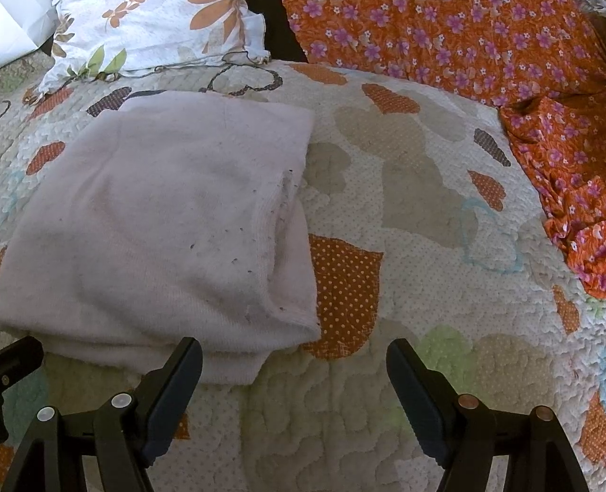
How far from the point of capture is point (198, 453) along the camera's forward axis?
0.384 feet

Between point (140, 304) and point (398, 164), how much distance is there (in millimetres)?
269

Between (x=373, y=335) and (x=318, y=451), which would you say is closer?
(x=318, y=451)

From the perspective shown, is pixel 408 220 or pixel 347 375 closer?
pixel 347 375

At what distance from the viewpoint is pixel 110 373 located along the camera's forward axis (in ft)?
0.43

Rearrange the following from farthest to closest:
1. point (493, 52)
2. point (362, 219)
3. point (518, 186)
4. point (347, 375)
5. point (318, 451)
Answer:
point (493, 52)
point (518, 186)
point (362, 219)
point (347, 375)
point (318, 451)

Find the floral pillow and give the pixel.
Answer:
(148, 8)

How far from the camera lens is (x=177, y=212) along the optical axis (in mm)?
152

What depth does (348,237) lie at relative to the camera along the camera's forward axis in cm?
22.4

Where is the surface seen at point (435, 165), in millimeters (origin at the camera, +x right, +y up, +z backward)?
(150, 93, -299)

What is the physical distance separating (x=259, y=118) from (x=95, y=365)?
0.749ft

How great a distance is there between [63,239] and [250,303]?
4.39 inches

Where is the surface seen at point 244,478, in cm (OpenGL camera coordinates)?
(-3.0, -12.0, -11.3)

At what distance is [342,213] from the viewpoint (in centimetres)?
23.8

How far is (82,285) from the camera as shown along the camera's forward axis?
11.8cm

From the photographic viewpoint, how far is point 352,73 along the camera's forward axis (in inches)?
16.66

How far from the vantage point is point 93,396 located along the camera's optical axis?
12.0 centimetres

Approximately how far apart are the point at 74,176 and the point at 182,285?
118 millimetres
